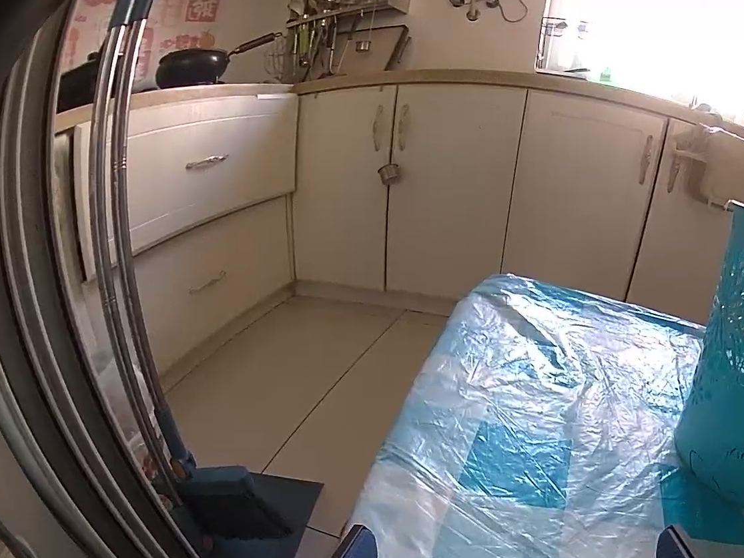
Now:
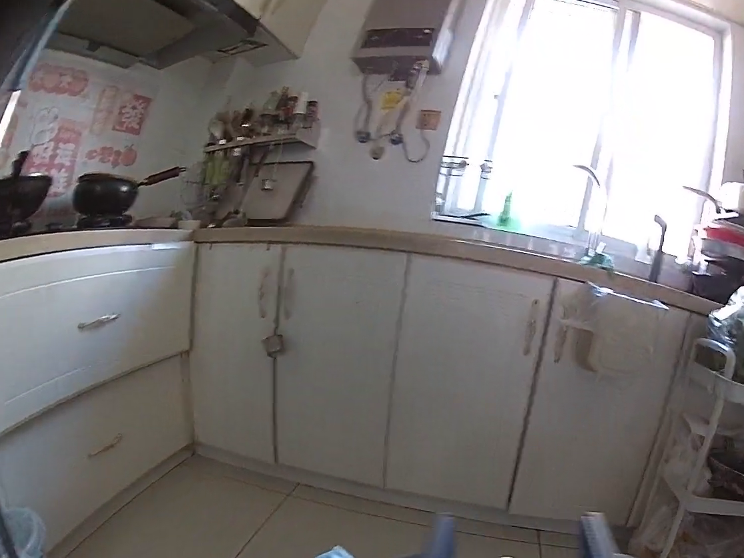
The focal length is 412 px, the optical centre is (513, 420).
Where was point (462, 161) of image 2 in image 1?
[560, 22]
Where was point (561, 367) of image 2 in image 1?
[673, 197]
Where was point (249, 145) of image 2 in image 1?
[336, 15]
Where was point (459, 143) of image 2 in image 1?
[554, 6]
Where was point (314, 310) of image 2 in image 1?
[431, 140]
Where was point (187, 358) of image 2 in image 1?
[291, 199]
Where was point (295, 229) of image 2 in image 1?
[406, 73]
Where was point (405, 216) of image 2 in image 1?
[507, 69]
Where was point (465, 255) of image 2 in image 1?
[582, 92]
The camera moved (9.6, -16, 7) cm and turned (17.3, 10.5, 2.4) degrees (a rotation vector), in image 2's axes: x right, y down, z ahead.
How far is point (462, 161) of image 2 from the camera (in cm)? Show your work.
Match in image 1: (560, 22)
Lens distortion: too large to triangulate
Depth ≈ 134.5 cm
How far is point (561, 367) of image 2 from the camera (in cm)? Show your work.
Match in image 1: (673, 197)
Lens distortion: too large to triangulate
Depth ≈ 103.3 cm
